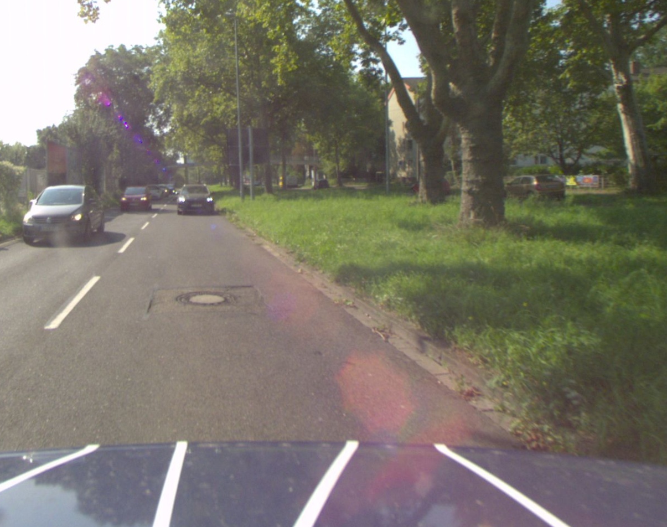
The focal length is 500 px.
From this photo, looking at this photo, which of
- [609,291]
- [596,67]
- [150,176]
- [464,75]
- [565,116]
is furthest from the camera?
[150,176]

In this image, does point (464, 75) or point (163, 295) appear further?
point (464, 75)

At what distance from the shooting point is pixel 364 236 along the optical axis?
1226 cm

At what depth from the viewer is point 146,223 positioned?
63.4 ft

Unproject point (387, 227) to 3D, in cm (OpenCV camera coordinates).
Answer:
(116, -94, 1383)

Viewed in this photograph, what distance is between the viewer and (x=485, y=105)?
884 cm

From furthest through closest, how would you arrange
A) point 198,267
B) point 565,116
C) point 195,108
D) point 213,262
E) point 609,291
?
point 565,116
point 195,108
point 213,262
point 198,267
point 609,291

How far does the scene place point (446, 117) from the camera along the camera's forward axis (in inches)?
340

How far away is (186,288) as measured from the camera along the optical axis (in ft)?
28.7

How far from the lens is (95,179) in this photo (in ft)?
94.7

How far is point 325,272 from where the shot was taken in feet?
29.7

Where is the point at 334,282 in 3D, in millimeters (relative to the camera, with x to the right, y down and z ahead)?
(-113, 283, 8380)

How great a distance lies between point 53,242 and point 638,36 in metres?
33.0

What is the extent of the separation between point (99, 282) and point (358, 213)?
530 inches

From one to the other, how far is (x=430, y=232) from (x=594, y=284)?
6.63 meters

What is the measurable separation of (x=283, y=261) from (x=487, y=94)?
5.02 m

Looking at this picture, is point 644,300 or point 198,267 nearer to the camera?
point 644,300

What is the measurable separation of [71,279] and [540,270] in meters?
7.24

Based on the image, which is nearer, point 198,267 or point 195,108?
point 198,267

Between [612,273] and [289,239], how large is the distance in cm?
673

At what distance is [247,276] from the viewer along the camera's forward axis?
1023 centimetres

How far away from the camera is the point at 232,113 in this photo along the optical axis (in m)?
40.5

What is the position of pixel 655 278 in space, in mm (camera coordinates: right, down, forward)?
(3778, 99, 7931)
